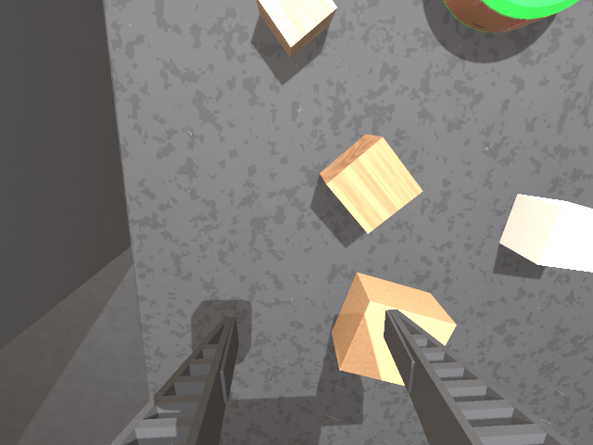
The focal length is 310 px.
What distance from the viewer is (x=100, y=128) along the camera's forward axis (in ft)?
2.528

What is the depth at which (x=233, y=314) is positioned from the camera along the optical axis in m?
0.247

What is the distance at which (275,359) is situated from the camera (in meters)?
0.262

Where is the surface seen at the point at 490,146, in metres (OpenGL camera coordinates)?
(0.132, 0.051, -0.213)

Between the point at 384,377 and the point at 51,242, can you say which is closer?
the point at 384,377

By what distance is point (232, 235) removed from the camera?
0.745ft

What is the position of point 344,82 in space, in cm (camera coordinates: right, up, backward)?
(3.0, 8.9, -19.8)

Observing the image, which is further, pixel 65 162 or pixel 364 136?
pixel 65 162

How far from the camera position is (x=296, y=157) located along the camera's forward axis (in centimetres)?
21.1

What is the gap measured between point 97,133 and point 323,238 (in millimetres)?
765

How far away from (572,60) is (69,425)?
6.610 feet

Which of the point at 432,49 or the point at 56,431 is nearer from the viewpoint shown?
the point at 432,49

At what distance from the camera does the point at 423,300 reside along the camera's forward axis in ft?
0.745

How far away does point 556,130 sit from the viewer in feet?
0.690

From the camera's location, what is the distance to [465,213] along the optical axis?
227 millimetres

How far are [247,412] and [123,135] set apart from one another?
24.7 cm

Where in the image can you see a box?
(368,324)

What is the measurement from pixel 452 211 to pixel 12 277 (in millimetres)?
682

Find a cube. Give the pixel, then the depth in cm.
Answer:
(371, 181), 17.7 cm
